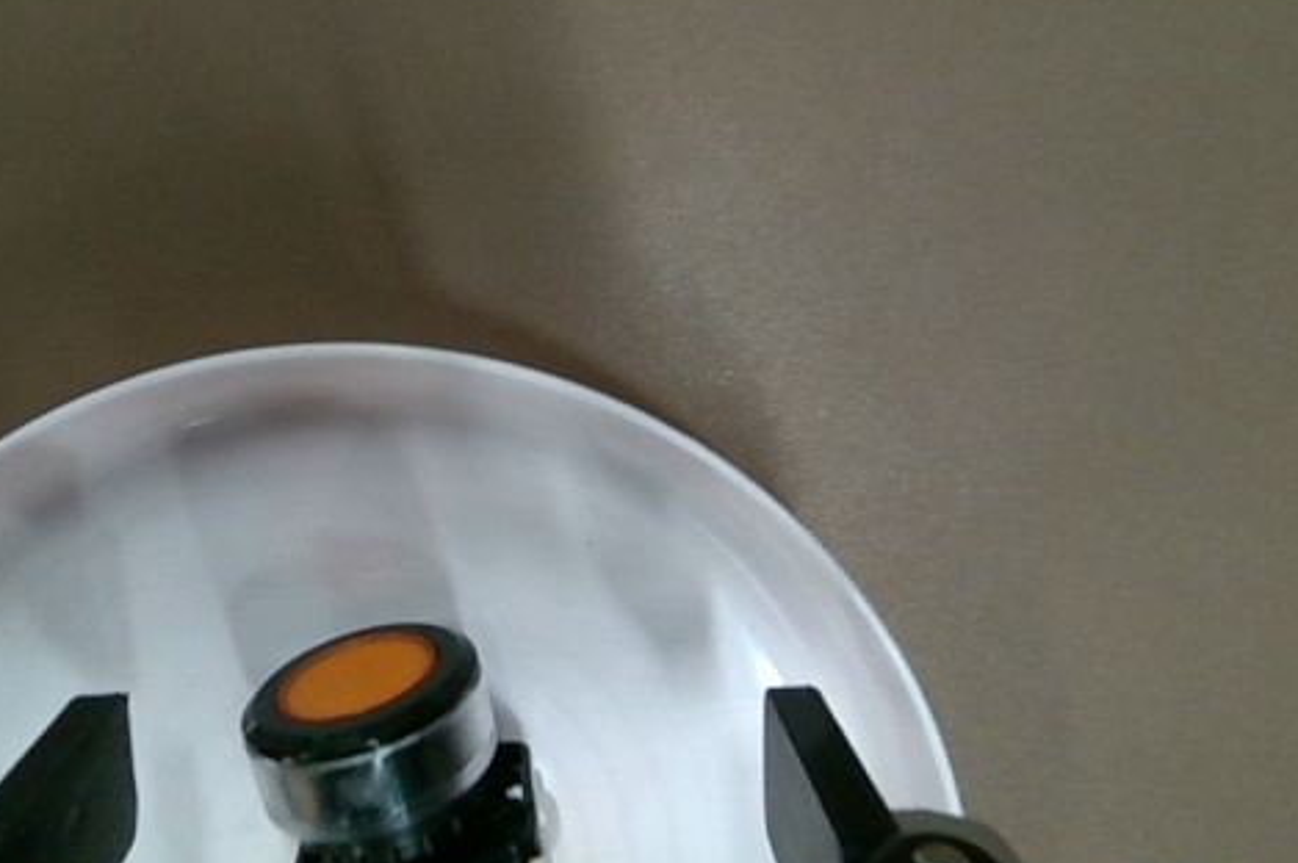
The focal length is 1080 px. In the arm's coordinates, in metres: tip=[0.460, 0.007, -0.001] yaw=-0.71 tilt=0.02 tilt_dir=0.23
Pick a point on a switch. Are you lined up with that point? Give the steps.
Switch: pixel (361, 709)
Where the gripper would land: (448, 709)
Gap right in the picture ~ -0.011 m
Gap up in the picture ~ 0.009 m
Picture right, in the arm's axes = (cos(yaw), sin(yaw)) = (cos(-0.71), sin(-0.71)) = (0.758, -0.652)
Picture up, in the arm's axes = (-sin(yaw), cos(yaw)) = (0.652, 0.758)
Move = gap right * picture right + gap up * picture up = -0.011 * (0.758, -0.652) + 0.009 * (0.652, 0.758) = (-0.002, 0.014) m
Goal = tip + move = (0.460, 0.007) + (-0.002, 0.014) = (0.458, 0.021) m
Distance to move = sqrt((-0.002)**2 + 0.014**2) = 0.014 m
Lined up (within 0.02 m)? 0.014 < 0.02, so yes
